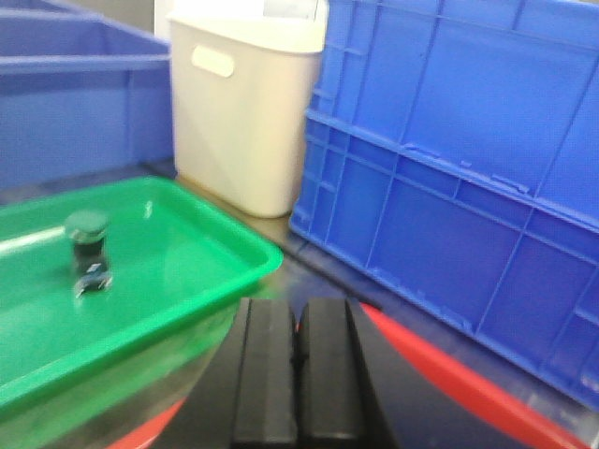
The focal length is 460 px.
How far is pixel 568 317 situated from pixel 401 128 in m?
0.232

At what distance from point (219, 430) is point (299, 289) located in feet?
1.479

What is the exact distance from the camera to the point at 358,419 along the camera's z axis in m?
0.078

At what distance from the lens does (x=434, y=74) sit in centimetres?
44.0

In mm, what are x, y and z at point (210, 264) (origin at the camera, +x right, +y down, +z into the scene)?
(-103, 61, 523)

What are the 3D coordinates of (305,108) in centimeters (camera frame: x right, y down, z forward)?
(0.5, -12.6, 56.7)

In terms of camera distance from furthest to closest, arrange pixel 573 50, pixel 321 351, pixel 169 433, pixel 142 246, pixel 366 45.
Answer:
1. pixel 142 246
2. pixel 366 45
3. pixel 573 50
4. pixel 321 351
5. pixel 169 433

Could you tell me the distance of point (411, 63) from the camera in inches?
17.81

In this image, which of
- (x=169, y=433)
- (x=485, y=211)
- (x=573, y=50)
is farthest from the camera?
(x=485, y=211)

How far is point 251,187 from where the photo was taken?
617mm

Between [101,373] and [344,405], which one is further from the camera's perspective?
[101,373]

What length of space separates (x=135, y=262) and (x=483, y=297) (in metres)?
0.365

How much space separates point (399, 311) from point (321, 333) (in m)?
0.424

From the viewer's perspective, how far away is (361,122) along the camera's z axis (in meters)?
0.507

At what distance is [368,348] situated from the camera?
0.294 feet

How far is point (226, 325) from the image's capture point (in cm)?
44.4

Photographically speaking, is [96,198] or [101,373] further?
[96,198]

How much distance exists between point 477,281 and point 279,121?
0.288 metres

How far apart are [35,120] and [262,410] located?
0.622 meters

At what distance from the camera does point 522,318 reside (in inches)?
17.45

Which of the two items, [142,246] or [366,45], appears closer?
[366,45]

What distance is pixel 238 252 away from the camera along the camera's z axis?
1.764 ft

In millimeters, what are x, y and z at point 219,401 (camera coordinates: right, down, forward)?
(-13, 31, 75)
